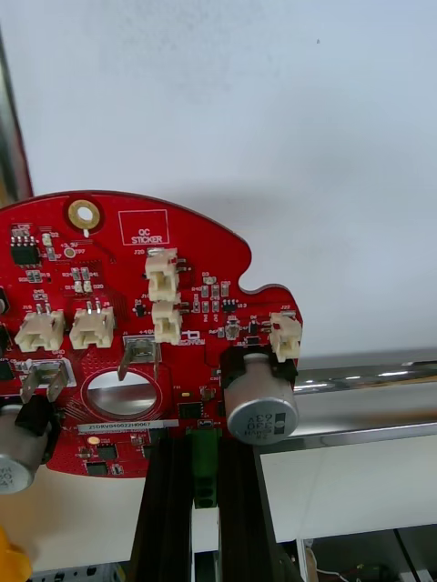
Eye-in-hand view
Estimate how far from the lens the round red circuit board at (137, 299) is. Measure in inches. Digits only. 3.3
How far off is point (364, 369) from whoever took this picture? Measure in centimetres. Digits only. 19.8
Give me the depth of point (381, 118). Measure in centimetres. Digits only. 13.6
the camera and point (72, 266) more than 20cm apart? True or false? False
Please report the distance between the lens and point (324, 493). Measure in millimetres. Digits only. 260
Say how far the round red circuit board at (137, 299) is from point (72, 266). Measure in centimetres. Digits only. 1.6
